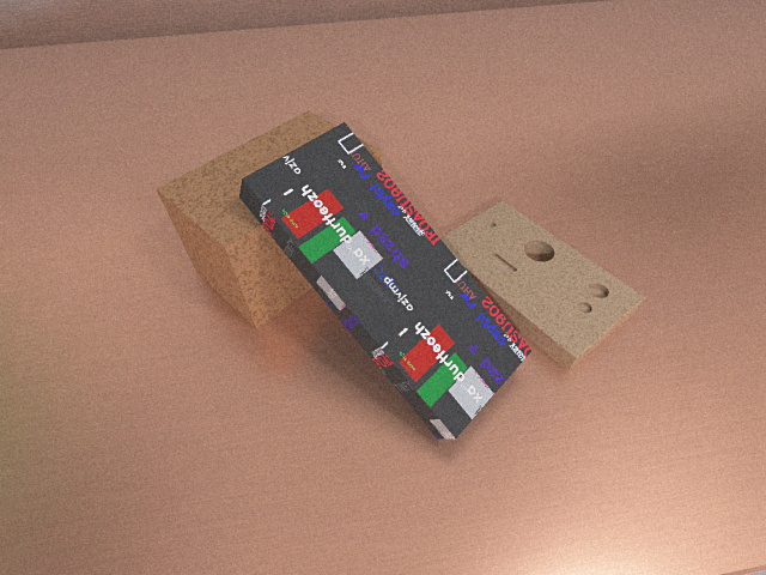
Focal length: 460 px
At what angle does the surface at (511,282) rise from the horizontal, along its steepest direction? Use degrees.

0 degrees

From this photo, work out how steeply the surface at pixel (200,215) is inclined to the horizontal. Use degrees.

1 degree

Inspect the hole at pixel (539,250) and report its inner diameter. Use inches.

0.9 inches

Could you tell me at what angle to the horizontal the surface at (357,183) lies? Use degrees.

30 degrees

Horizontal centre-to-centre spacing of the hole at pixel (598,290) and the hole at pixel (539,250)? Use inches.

2.1 inches

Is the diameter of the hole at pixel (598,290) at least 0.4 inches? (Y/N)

Y

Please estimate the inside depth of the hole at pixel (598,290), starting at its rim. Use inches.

0.2 inches

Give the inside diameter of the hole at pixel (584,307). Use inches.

0.4 inches

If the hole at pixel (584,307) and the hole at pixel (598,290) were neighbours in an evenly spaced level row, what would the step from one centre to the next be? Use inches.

0.8 inches

